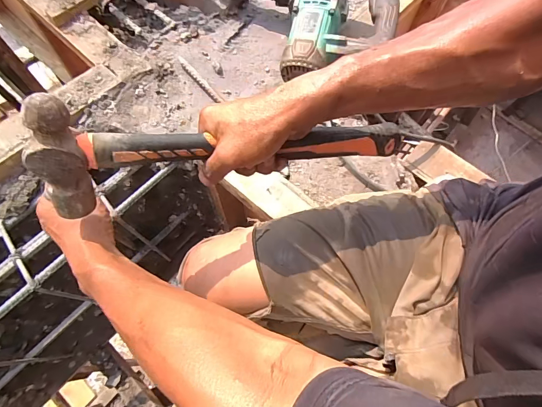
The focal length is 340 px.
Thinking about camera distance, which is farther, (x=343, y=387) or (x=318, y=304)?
(x=318, y=304)

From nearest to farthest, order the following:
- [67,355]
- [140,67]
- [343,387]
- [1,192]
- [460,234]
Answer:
[343,387] < [460,234] < [1,192] < [140,67] < [67,355]

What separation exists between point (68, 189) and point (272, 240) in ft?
0.743

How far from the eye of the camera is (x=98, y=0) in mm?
680

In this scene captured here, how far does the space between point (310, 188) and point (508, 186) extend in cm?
27.2

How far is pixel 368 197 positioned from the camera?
1.511 feet

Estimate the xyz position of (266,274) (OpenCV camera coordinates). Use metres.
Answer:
(-0.005, 0.087, 0.415)

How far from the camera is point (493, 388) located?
0.688 ft

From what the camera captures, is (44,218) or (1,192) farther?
(1,192)

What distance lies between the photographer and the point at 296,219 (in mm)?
443

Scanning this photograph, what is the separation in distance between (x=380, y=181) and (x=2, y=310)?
2.045ft

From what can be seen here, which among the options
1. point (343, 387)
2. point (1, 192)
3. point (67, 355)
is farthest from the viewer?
point (67, 355)

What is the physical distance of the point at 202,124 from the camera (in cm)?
33.0

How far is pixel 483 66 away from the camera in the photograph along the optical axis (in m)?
0.273

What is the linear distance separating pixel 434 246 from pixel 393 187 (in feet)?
0.706

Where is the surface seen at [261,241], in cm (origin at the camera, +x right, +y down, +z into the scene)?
(-1.2, 4.8, 42.6)

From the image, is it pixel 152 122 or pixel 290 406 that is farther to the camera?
pixel 152 122

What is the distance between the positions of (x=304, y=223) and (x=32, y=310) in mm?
621

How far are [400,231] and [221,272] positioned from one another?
222 mm

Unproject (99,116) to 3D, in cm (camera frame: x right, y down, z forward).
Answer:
(-30.1, -15.3, 59.2)

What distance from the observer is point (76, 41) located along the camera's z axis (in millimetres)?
651

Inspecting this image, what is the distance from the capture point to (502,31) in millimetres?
257

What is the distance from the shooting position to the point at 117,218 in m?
0.565
